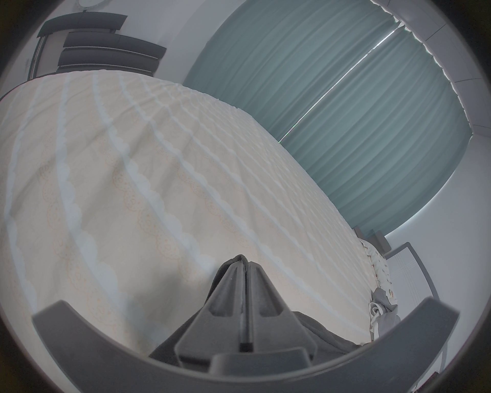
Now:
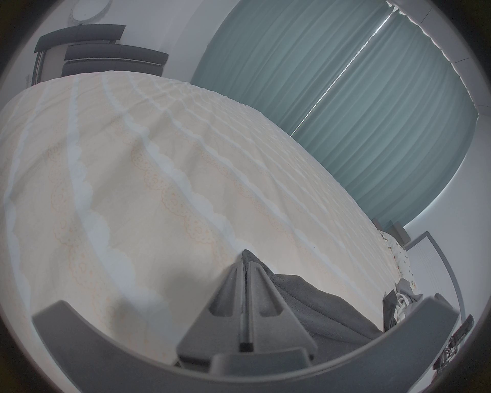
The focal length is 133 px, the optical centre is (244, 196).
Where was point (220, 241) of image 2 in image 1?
[185, 257]
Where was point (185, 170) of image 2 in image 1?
[160, 190]
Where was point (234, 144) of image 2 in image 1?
[213, 157]
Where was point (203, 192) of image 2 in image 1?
[174, 212]
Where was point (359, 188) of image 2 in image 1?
[344, 196]
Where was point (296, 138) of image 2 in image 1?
[284, 144]
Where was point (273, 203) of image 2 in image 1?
[242, 220]
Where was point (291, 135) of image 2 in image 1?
[280, 141]
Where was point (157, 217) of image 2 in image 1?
[134, 236]
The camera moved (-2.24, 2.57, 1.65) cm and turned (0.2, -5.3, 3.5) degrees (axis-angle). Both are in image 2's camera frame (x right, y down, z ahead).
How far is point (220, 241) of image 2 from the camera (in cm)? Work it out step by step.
Match in image 1: (185, 257)
Lens distortion: too large to triangulate
Depth ~ 10.2 cm
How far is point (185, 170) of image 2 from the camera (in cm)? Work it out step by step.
Match in image 1: (160, 190)
Lens distortion: too large to triangulate
Depth ~ 12.8 cm
